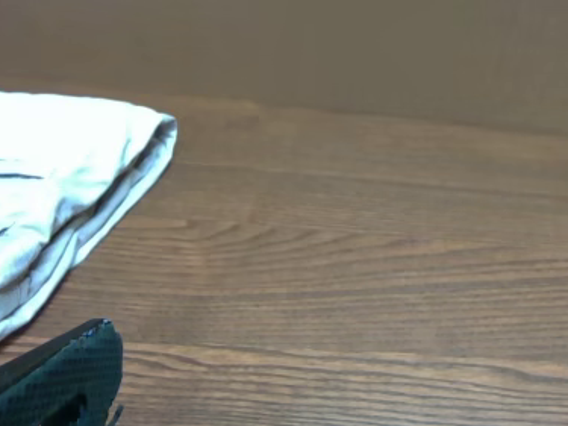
<question>Looking at the image, does the cloth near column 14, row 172 sit to the right of the end effector?</question>
<answer>Nope</answer>
<question>What forward distance along the gripper's pointing direction separates the fingertips from the cloth in cm? No need to be exact. Use a full sentence.</question>
<answer>To be level with the cloth, the gripper must still advance 23 centimeters.</answer>
